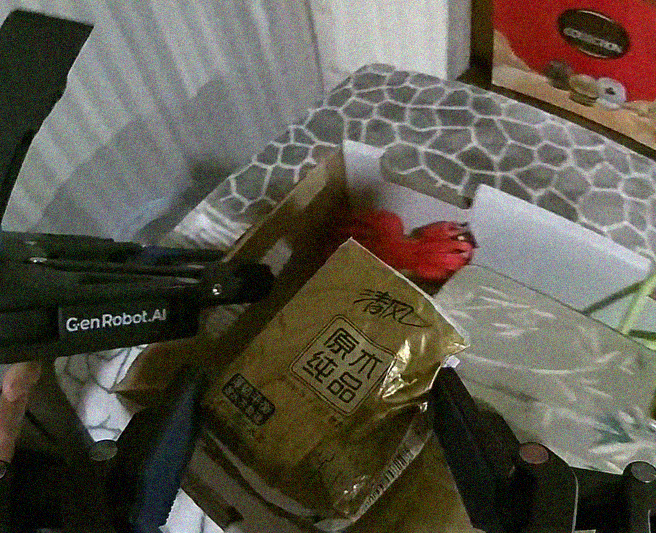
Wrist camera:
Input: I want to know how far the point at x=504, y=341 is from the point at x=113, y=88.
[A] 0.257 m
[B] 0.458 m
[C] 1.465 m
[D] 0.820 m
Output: B
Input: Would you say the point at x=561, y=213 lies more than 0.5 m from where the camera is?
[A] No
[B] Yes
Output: A
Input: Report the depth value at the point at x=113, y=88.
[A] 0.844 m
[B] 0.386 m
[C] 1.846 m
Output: B
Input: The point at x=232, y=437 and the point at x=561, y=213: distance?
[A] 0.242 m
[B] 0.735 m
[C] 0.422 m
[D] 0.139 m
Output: A
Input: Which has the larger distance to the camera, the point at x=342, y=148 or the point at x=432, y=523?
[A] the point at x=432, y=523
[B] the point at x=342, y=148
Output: B
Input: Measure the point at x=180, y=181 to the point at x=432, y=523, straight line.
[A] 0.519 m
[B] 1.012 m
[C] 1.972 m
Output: A
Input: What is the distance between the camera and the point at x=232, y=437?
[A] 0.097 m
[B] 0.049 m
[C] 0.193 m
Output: A
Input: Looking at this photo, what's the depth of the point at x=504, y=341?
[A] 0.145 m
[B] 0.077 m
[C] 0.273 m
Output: A
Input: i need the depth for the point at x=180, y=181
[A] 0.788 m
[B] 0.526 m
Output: B
